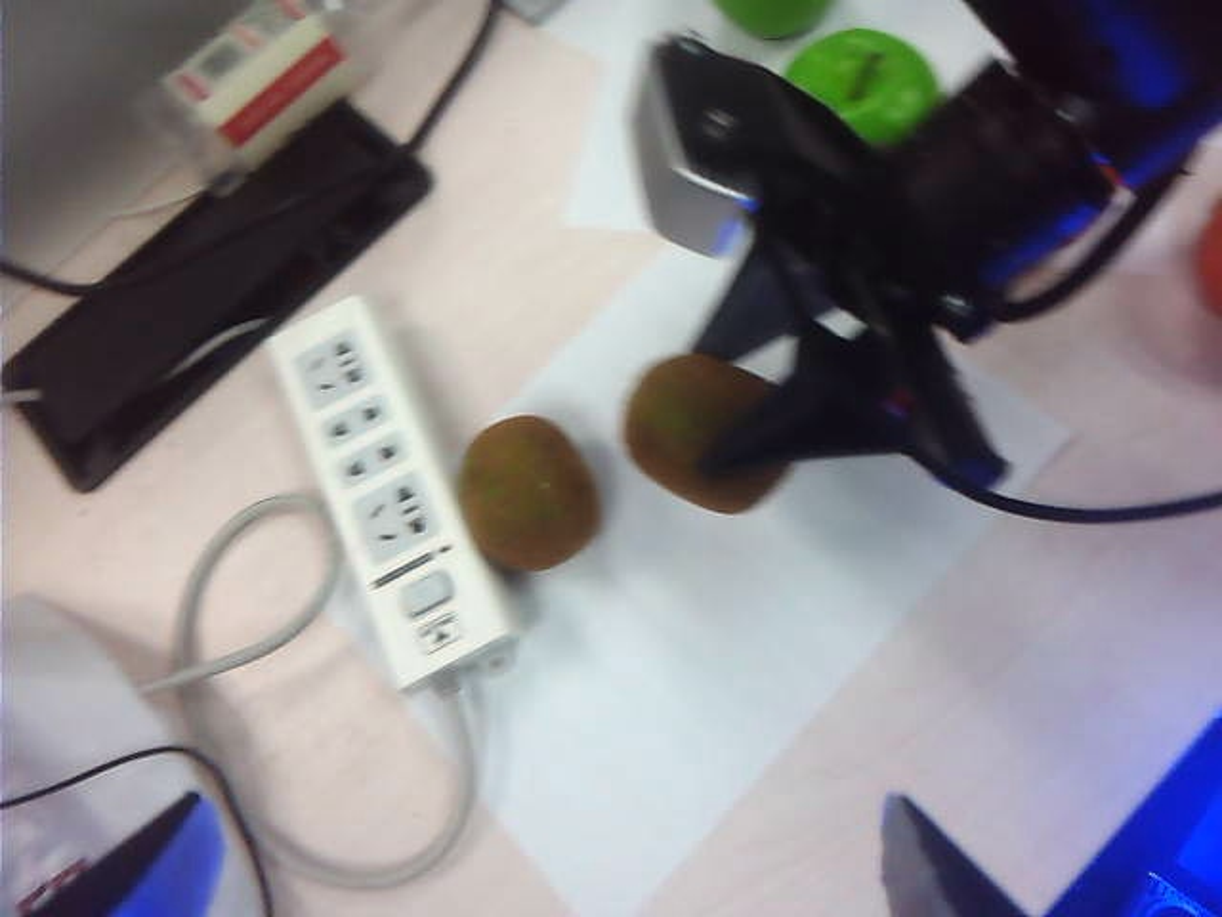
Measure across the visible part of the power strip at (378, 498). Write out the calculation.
True size ≈ 5.6 cm
Opposite edges: (332, 516), (446, 472)
Size in pixels = sqrt((446 - 332)^2 + (516 - 472)^2) = 122 px
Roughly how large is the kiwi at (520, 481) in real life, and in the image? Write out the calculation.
True size ≈ 6.9 cm
Opposite edges: (492, 425), (561, 562)
Size in pixels = sqrt((561 - 492)^2 + (562 - 425)^2) = 153 px
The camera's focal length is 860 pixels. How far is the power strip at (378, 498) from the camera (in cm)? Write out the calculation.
Distance = focal length * true size / size in pixels = 860 * 5.6 / 122 = 39.5 cm
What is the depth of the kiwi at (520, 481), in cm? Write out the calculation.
Distance = focal length * true size / size in pixels = 860 * 6.9 / 153 = 38.8 cm
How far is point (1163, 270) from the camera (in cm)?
40.7
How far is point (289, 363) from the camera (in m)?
0.435
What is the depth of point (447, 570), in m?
0.383
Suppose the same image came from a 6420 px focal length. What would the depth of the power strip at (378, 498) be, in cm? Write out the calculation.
Distance = focal length * true size / size in pixels = 6420 * 5.6 / 122 = 294.7 cm
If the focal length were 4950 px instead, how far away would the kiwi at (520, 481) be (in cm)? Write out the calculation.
Distance = focal length * true size / size in pixels = 4950 * 6.9 / 153 = 223.2 cm
